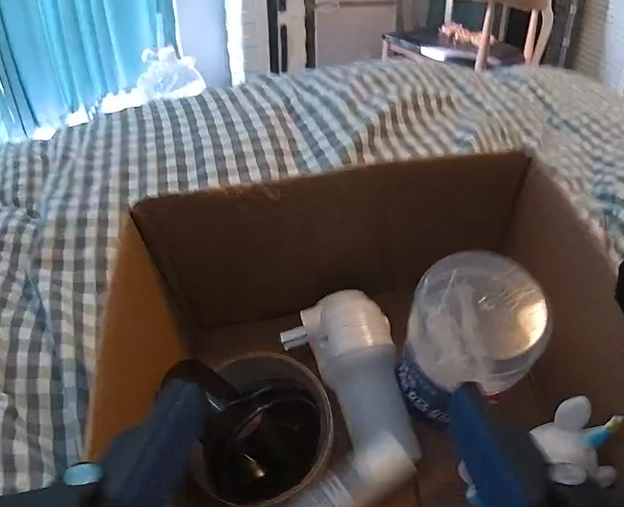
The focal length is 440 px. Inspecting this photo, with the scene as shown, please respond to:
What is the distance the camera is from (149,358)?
19.2 cm

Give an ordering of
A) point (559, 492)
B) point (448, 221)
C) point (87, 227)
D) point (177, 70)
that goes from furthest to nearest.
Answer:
point (177, 70) > point (87, 227) > point (448, 221) > point (559, 492)

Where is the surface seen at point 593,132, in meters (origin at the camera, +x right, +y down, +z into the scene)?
(0.356, -0.159, 0.462)

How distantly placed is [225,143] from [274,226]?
0.727 ft

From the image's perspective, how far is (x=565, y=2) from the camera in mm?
1876

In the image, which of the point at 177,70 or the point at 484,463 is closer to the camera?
the point at 484,463

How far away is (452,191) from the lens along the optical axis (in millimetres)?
228

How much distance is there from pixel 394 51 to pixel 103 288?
1553 mm

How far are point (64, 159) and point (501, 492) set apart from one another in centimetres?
47.8

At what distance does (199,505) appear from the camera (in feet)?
0.647

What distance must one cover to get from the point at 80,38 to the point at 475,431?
2292 mm

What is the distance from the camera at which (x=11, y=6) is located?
143.5 centimetres

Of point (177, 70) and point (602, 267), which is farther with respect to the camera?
point (177, 70)

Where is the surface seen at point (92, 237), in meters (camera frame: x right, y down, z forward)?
(-0.178, -0.015, 0.327)

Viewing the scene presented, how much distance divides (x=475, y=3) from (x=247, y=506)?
2.128 metres

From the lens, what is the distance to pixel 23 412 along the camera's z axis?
0.714ft

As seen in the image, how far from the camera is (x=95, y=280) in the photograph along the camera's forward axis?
0.989ft

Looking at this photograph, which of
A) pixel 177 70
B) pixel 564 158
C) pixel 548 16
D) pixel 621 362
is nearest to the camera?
pixel 621 362

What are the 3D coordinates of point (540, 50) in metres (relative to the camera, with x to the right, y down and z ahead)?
(1.272, -1.161, 2.043)

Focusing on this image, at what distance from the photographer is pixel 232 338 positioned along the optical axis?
10.55 inches

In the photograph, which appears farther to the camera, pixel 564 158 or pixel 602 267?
pixel 564 158

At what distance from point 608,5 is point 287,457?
111.60 inches

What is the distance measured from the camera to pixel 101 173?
384 mm
